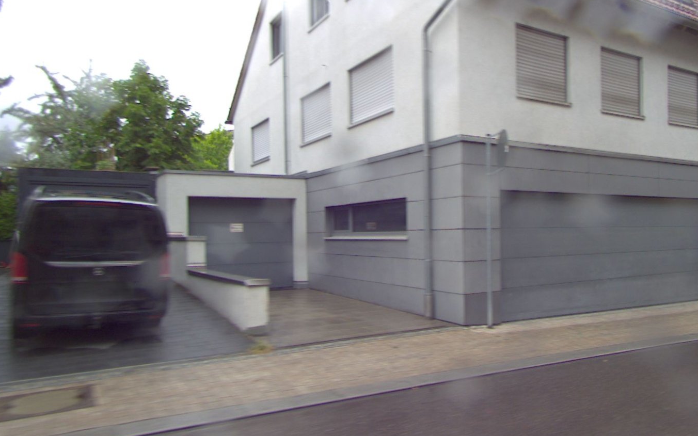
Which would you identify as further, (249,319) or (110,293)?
(249,319)

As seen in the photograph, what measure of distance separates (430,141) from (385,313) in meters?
3.04

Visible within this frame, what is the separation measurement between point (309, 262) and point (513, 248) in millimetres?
5859

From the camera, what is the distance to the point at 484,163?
319 inches

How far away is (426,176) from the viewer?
342 inches

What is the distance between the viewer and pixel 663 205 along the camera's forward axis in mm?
11184

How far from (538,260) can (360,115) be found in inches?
183

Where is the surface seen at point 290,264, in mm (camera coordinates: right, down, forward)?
(-1546, 1176, 13420)

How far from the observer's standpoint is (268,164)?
15681mm

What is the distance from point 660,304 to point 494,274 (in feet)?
14.9

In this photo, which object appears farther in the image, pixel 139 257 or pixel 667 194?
pixel 667 194

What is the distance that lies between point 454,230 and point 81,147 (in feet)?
48.6

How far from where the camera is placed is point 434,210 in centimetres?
854

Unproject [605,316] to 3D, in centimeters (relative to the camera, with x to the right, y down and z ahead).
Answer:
(464, 171, 903)

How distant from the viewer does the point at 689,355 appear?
37.8ft

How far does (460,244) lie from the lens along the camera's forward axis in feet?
26.4

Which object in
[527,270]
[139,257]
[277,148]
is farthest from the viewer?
[277,148]

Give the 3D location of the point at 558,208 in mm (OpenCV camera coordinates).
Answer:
(3932, -163, 9421)

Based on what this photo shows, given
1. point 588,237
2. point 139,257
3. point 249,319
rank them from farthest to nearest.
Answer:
point 588,237 > point 249,319 > point 139,257

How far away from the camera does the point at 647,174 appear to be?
1065 cm

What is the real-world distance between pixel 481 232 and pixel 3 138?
59.5 ft

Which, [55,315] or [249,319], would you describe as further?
[249,319]

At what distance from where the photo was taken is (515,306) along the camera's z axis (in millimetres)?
8815
